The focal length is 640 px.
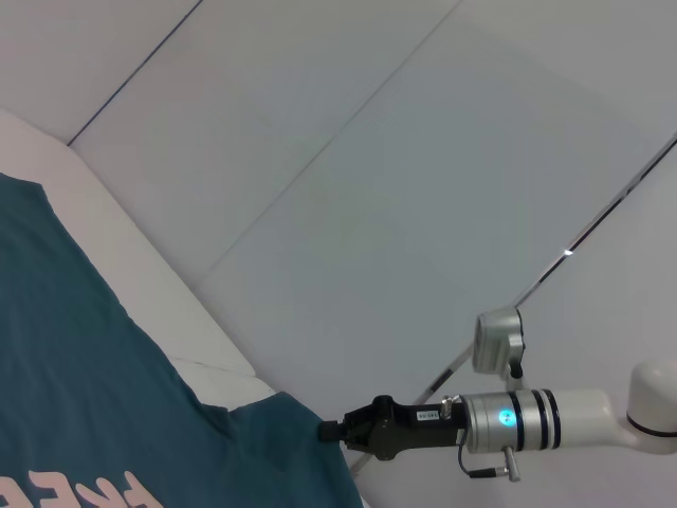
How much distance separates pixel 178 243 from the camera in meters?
1.05

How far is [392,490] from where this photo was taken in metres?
0.85

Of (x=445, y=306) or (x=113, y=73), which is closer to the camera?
(x=445, y=306)

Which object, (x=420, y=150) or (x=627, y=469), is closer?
(x=627, y=469)

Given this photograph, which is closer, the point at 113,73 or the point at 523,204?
the point at 523,204

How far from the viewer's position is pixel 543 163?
88.3 centimetres

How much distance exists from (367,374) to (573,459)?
0.28 m

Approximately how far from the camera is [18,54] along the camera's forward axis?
3.210ft

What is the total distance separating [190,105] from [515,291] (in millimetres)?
613

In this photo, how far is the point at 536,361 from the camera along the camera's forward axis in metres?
0.83

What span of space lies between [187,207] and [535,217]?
543mm

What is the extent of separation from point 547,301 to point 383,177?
0.29 m

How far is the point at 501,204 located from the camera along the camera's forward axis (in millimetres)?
891

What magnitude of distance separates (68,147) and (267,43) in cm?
39.5

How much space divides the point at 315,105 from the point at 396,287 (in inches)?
12.66

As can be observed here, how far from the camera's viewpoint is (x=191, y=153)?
107.2 centimetres

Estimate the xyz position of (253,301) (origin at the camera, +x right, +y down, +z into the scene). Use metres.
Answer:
(-0.120, 0.065, 0.985)

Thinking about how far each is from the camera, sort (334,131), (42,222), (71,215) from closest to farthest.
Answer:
1. (42,222)
2. (71,215)
3. (334,131)

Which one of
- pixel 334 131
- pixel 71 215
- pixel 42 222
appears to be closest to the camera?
pixel 42 222

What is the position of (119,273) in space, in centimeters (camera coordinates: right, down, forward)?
(-26.7, 1.9, 81.1)

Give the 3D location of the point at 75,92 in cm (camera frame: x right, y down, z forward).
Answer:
(-42.7, -27.7, 108.4)

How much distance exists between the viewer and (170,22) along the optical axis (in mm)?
1110

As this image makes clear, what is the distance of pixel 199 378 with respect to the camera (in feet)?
2.41
